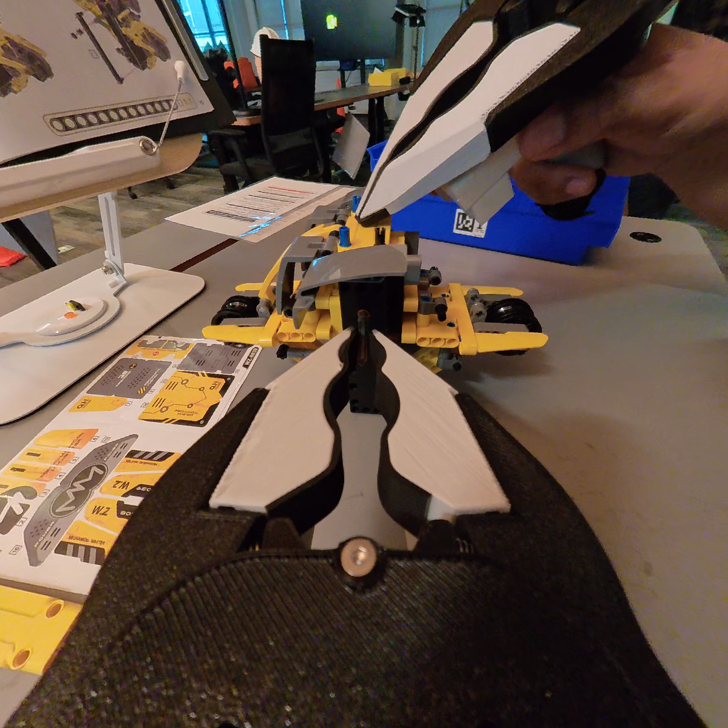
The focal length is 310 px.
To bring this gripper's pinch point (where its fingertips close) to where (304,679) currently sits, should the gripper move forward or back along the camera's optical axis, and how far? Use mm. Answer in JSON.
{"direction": "back", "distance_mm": 113}

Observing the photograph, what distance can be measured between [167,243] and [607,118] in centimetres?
51.4

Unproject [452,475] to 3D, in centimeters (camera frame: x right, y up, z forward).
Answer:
(2.0, -2.6, 7.0)

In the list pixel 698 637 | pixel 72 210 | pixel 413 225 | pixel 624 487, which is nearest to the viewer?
pixel 698 637

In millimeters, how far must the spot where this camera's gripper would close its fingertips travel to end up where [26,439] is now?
257

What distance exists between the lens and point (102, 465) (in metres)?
0.201

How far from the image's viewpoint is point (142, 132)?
242mm

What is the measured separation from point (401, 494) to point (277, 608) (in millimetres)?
33

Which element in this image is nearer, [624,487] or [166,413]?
[624,487]

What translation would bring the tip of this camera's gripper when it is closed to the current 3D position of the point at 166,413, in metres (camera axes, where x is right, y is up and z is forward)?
(-0.148, -0.052, 0.076)

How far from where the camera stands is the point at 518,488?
6.8 centimetres

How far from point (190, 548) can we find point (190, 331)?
28.6 cm

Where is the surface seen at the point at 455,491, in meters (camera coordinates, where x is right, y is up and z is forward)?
(0.020, -0.028, 0.067)

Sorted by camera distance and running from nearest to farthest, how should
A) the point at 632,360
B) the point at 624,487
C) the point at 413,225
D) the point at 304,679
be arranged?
1. the point at 304,679
2. the point at 624,487
3. the point at 632,360
4. the point at 413,225

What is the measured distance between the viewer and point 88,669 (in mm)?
43

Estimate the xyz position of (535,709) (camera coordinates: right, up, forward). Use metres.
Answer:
(0.021, -0.043, 0.038)

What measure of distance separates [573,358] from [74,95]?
413 mm

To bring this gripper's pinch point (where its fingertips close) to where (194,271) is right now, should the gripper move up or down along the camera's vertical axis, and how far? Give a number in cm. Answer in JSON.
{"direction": "up", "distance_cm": 10.3}

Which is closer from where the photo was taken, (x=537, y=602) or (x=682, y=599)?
(x=537, y=602)

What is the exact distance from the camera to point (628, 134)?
0.510 feet

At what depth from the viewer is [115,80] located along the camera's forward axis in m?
0.226

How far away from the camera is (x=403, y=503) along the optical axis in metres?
0.071

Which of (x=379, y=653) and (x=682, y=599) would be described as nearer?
(x=379, y=653)

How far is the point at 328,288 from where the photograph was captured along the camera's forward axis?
15.4 cm

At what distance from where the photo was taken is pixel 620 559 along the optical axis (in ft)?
0.501

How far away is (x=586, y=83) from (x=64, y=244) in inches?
131.34

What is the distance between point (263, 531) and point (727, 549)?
0.231 meters
